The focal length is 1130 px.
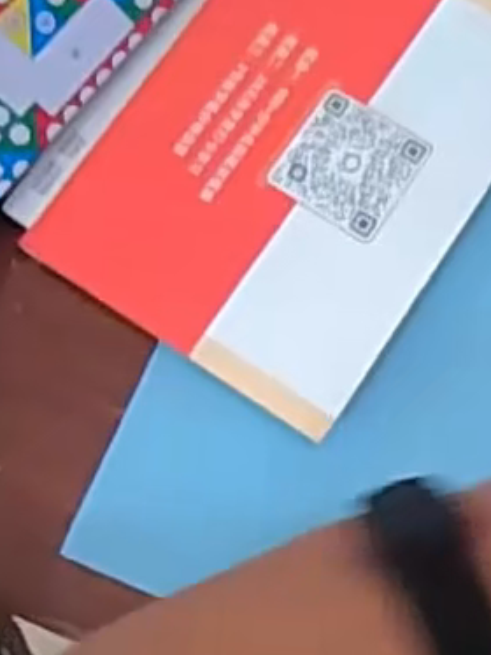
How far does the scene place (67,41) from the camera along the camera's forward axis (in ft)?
1.471

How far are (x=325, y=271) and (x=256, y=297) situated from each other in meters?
0.029

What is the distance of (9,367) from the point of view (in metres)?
0.463

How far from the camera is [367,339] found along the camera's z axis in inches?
17.04

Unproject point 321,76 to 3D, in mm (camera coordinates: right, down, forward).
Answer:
(31, -103, 461)

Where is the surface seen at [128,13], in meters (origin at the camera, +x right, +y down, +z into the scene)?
(-0.047, -0.127, 0.455)

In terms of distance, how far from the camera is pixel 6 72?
44.0 cm

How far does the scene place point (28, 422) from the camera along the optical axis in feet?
1.507

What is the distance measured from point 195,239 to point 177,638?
23.0cm

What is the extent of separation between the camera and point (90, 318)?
464 mm

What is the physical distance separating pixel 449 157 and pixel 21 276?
0.180 meters

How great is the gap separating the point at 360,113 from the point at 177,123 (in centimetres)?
7.4

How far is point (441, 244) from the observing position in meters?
0.440

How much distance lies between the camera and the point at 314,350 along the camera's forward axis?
0.434 meters

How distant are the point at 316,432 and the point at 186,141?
0.422ft

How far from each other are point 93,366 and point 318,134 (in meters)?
0.130

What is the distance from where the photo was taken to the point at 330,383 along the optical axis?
43.1 cm

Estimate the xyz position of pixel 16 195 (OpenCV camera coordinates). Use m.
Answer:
(-0.090, -0.053, 0.455)
